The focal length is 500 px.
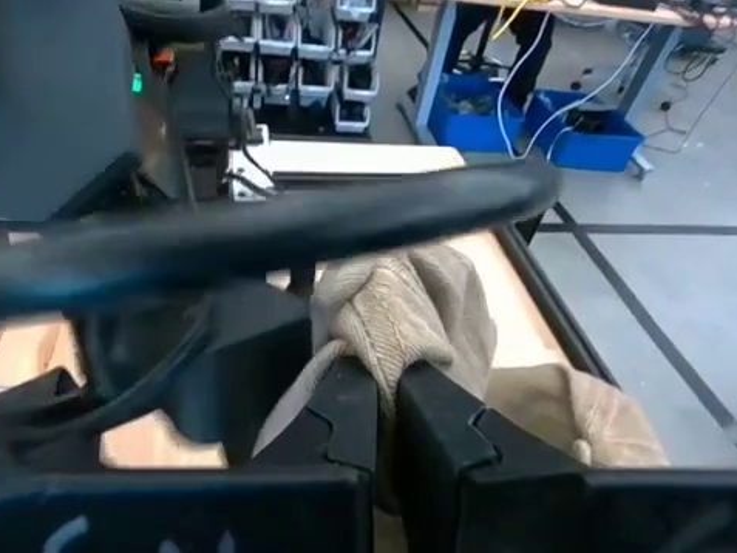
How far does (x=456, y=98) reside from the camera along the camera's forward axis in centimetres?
290.8

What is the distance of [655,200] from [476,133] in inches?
40.29

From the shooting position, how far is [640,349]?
1886 mm

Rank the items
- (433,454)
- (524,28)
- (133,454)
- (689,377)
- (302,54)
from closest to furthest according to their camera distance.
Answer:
(433,454) < (133,454) < (689,377) < (302,54) < (524,28)

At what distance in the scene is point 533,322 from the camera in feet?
1.833

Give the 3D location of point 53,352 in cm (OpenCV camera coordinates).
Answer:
(-27.8, 6.7, 42.0)

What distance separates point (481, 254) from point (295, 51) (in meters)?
1.946

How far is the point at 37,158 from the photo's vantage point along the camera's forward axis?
0.316 feet

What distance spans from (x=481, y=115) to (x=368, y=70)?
2.538 ft

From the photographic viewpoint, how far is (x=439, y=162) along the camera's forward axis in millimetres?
770

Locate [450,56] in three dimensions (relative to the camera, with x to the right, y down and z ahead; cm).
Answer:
(43.5, -118.2, 272.1)

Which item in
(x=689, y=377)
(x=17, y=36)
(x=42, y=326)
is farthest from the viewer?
(x=689, y=377)

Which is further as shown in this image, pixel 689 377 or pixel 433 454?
pixel 689 377

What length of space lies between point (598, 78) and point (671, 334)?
196.9 centimetres

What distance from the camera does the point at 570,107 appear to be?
3.010 meters

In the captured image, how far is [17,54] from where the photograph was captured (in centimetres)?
9.3

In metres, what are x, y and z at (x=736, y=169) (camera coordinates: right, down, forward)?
(2.267, -0.665, 3.236)

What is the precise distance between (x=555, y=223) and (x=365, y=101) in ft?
3.608

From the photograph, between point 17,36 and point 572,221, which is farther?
point 572,221

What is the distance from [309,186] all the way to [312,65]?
195.0 cm

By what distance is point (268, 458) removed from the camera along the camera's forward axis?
6.0 cm

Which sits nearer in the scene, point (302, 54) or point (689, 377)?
point (689, 377)

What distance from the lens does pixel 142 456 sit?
371 millimetres
